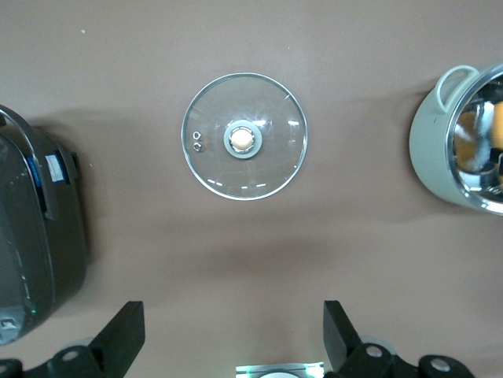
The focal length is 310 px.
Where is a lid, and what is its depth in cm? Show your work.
Location: (245, 127)
Opposite edges: (244, 73), (244, 199)
Span in the image = 199 - 73 = 126 px
Real span ~ 23.7 cm
Depth = focal length * real span / span in the image = 310 * 23.7 / 126 = 58.3 cm
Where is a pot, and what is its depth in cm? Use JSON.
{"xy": [460, 179], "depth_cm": 46.5}
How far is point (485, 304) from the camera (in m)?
0.635
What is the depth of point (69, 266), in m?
0.534
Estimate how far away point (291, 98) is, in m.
0.568
